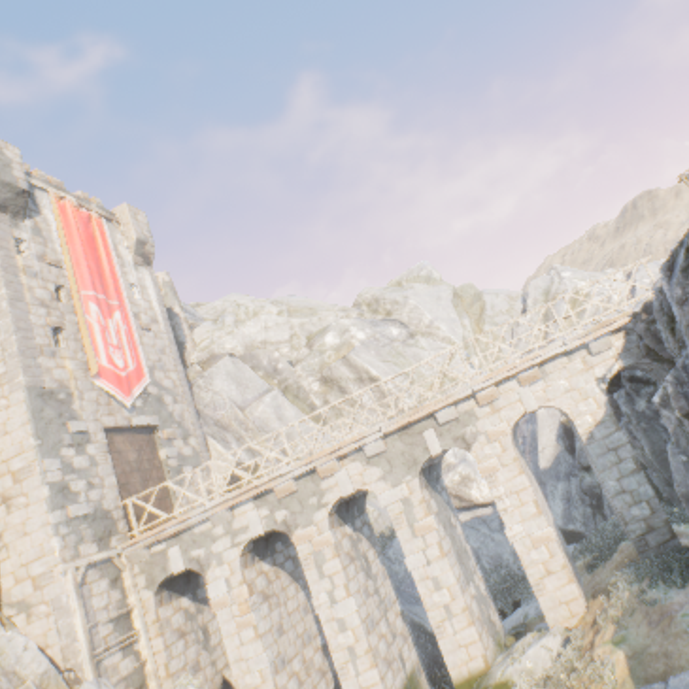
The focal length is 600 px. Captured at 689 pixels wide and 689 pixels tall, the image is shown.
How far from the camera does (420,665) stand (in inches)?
842

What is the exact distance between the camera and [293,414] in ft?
111

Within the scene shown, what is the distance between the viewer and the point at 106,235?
2735 cm

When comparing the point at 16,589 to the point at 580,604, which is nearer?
the point at 580,604

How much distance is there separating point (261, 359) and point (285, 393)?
2837 mm

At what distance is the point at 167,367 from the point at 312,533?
11829 millimetres

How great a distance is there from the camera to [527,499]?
1735 cm

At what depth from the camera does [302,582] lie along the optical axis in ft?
75.9

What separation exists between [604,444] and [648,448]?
14.2 ft

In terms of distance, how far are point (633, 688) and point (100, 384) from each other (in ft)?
61.2

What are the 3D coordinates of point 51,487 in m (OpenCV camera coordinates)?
(-8.31, 3.93, 19.57)

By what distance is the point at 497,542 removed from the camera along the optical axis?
29.2 m

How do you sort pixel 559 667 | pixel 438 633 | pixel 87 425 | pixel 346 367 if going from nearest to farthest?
1. pixel 559 667
2. pixel 438 633
3. pixel 87 425
4. pixel 346 367

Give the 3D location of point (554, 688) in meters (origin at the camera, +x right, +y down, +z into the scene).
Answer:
(4.72, 7.42, 14.04)

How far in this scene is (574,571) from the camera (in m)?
18.7

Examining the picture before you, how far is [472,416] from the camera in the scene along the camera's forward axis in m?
18.1

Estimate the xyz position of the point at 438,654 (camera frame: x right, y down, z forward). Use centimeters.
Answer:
(354, 1071, 2292)

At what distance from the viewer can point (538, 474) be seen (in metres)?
30.1

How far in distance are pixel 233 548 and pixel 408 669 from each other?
6665 mm

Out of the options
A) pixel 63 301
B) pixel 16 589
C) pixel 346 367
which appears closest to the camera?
pixel 16 589

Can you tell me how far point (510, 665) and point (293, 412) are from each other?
19.6m

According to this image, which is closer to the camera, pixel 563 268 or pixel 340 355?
pixel 340 355

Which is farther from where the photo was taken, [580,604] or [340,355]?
[340,355]
